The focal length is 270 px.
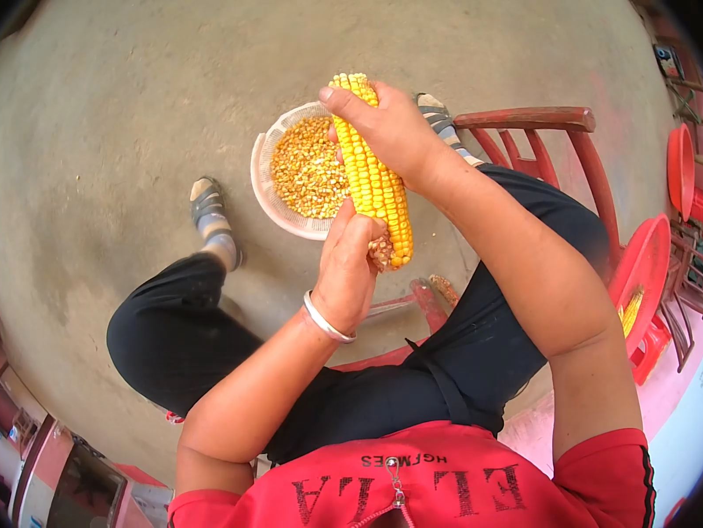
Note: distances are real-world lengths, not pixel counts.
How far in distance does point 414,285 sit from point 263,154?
49.8cm

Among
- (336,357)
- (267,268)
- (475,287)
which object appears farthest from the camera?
(336,357)

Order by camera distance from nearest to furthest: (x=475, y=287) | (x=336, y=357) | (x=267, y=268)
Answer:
(x=475, y=287), (x=267, y=268), (x=336, y=357)

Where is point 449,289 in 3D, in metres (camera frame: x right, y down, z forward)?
(0.287, 0.072, 0.752)

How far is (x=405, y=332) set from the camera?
827mm

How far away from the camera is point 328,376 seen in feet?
1.371

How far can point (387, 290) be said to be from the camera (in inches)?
29.24

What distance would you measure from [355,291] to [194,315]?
19.6cm

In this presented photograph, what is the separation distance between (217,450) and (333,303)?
0.632 feet

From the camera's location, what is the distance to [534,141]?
14.62 inches

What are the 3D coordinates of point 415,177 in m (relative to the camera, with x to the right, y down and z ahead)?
(0.049, -0.066, 0.196)

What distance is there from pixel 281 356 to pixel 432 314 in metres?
0.443

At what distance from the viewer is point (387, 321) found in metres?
0.790

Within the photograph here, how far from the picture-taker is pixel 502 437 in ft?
3.560

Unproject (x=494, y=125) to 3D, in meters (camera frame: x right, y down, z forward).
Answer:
(0.281, -0.271, 0.424)

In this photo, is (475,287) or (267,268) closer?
(475,287)

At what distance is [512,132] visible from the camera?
426 mm

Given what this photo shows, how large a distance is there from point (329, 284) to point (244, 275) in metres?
0.534

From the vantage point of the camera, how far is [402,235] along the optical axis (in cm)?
24.0

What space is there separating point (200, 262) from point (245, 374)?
10.95 inches

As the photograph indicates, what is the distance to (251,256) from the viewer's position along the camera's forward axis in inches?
25.94

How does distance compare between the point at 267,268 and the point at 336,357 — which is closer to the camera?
the point at 267,268
